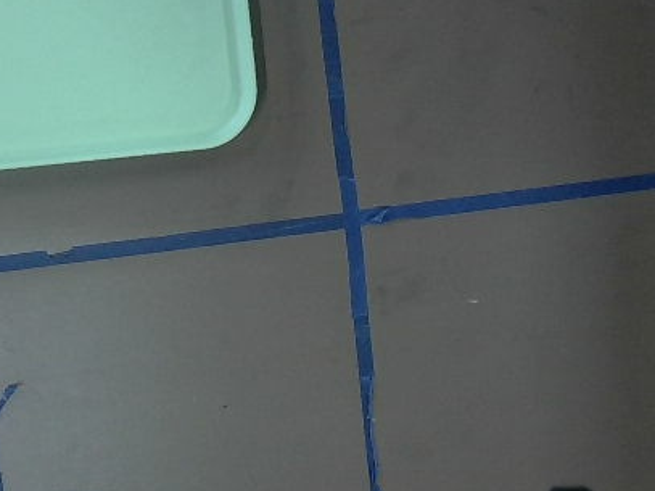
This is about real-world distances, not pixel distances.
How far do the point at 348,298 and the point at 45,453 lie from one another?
0.713 ft

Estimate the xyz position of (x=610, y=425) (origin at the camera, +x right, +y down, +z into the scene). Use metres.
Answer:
(0.188, 0.120, 0.518)

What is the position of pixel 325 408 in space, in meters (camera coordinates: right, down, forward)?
(-0.001, 0.106, 0.488)

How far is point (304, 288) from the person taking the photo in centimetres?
47.5

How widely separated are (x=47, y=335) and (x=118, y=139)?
13.1 cm

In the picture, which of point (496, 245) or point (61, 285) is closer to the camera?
point (61, 285)

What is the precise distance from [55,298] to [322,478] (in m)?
0.21

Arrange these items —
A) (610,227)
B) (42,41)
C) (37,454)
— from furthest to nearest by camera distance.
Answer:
(610,227) → (37,454) → (42,41)

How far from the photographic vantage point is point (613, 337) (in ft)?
1.67

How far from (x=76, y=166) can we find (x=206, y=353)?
5.59 inches

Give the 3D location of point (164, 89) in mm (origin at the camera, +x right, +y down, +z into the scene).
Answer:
(-98, -94, 443)

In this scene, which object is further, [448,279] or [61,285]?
[448,279]

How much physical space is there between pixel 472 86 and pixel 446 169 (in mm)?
54

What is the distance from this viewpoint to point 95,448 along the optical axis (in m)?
0.47

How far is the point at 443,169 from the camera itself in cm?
47.7

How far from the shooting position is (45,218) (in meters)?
0.45

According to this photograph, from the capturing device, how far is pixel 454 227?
48.3 centimetres

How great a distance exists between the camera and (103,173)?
446mm

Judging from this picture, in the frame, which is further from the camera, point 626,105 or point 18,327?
point 626,105

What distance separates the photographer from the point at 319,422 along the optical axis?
1.604 ft

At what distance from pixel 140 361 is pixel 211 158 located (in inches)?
5.35

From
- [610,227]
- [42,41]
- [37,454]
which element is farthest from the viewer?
[610,227]

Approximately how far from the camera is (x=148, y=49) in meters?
0.44
